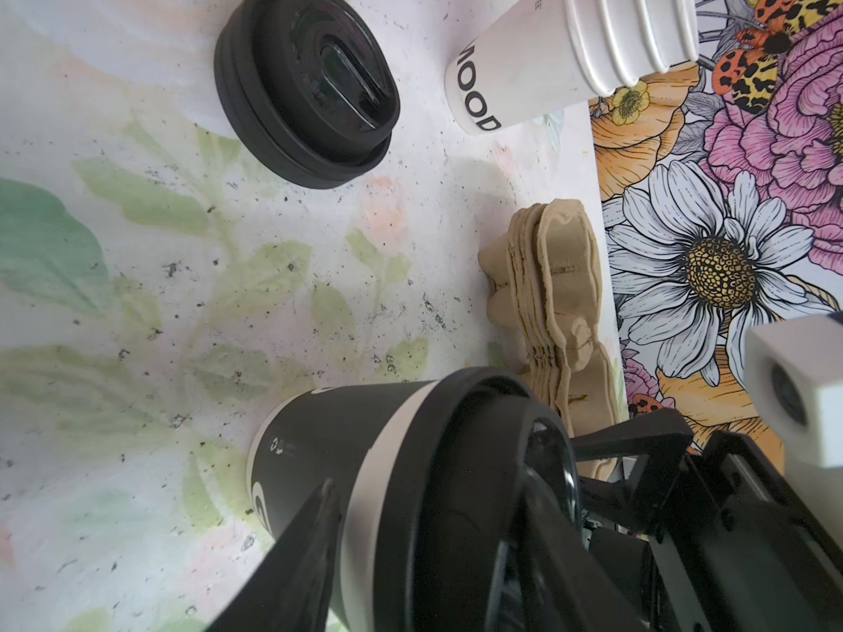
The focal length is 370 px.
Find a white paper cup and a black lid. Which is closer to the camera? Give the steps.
White paper cup: pixel (577, 41), depth ≈ 22.5 cm
Black lid: pixel (304, 80), depth ≈ 16.1 cm
Compare the depths: 16.1 < 22.5
Answer: black lid
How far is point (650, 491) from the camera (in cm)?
18.0
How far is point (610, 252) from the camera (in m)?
0.653
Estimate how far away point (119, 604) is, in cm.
13.1
